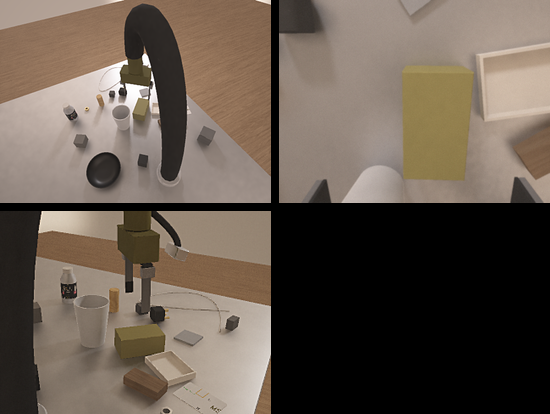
1. Now find how far the charger @ (295,16) is from the spot at (347,69). I need it in millimeters.
about 63 millimeters
2. whether the box @ (436,121) is farther from the viewer than the tray @ (514,82)
Write 1 for yes and 0 for no.
0
3. Tell me the distance from the camera to the charger @ (295,16). I need it in millimeters.
about 168 millimeters
4. I'm trying to figure out if the spot at (403,156) or the spot at (402,195) is closer to the camera. Which?
the spot at (403,156)
5. camera to the spot at (371,97) distance pls
I need it in millimeters.
about 219 millimeters
6. The spot at (395,70) closer than 90 millimeters to the lens? Write 1 for yes and 0 for no.
0
7. i need the depth for the spot at (347,69)
I need it in millimeters.
about 211 millimeters
